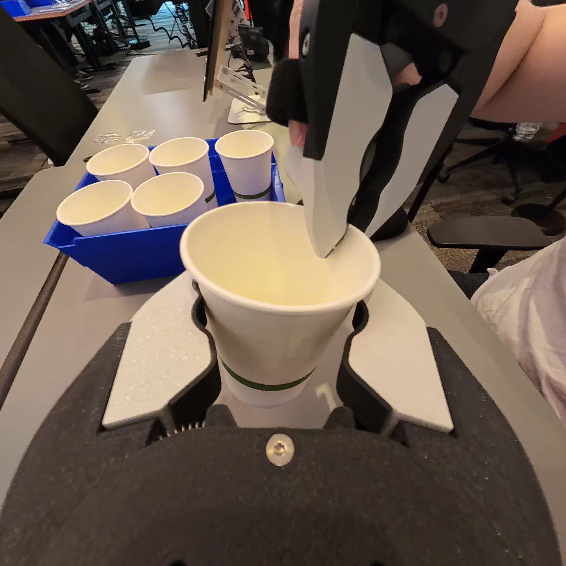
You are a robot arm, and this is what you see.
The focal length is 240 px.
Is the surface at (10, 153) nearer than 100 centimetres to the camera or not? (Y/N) N
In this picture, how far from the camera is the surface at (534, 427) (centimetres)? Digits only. 22.9
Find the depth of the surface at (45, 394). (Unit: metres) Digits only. 0.273
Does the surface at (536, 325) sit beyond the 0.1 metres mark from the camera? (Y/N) Y
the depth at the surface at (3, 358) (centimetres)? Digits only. 30.2
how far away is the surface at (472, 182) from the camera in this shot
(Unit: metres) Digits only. 1.592
